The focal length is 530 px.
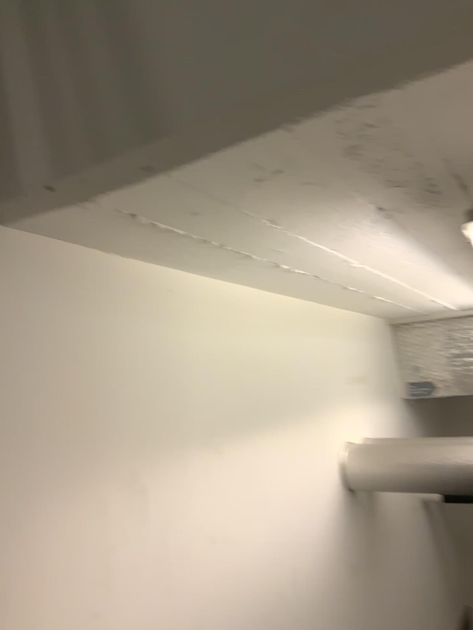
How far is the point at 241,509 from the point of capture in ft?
3.81

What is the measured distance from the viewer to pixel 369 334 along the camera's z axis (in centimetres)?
221

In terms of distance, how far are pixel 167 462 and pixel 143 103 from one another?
63cm

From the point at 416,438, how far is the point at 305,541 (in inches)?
55.5

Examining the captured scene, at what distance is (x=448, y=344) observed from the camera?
2.26m

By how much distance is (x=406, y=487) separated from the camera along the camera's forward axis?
163cm

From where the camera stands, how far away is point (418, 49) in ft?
1.39

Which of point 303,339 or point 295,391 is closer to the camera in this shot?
point 295,391

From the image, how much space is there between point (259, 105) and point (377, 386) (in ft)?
6.15

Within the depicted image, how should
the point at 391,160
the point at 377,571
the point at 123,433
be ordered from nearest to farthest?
the point at 391,160 → the point at 123,433 → the point at 377,571

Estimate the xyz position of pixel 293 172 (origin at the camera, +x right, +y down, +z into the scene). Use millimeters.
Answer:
(66, -156, 604)

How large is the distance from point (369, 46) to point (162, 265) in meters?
0.64

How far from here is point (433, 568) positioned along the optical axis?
103 inches

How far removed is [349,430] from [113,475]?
1.20 meters

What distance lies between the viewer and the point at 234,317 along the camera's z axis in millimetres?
1236

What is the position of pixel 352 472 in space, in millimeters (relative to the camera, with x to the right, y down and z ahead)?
(353, 497, 1587)

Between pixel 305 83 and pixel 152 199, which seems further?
pixel 152 199

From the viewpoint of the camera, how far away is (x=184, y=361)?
1057 millimetres

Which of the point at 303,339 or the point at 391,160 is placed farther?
the point at 303,339

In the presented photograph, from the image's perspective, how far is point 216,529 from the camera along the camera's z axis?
1.07 meters

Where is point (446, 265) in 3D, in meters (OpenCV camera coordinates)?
(0.48, -0.10, 1.20)

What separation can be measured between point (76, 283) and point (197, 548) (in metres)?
0.55

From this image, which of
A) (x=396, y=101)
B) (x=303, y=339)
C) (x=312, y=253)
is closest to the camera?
(x=396, y=101)
